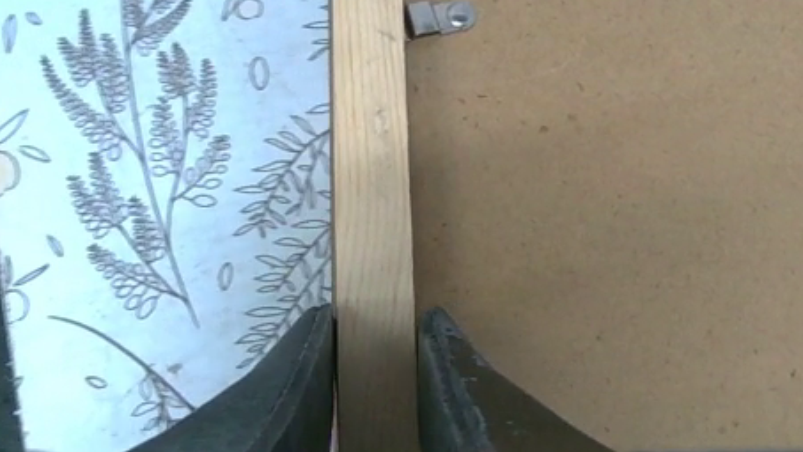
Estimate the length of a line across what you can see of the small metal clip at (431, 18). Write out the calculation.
True size ≈ 1.6 cm
Edges: (406, 20), (475, 17)
Size in pixels = sqrt((475 - 406)^2 + (20 - 17)^2) = 69 px
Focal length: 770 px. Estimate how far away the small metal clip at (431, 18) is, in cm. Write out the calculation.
Depth = focal length * true size / size in pixels = 770 * 1.6 / 69 = 17.9 cm
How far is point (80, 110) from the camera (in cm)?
16.9
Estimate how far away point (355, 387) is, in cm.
14.1
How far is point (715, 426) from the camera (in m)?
0.158
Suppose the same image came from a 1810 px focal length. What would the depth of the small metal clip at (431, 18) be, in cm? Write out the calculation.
Depth = focal length * true size / size in pixels = 1810 * 1.6 / 69 = 42.0 cm
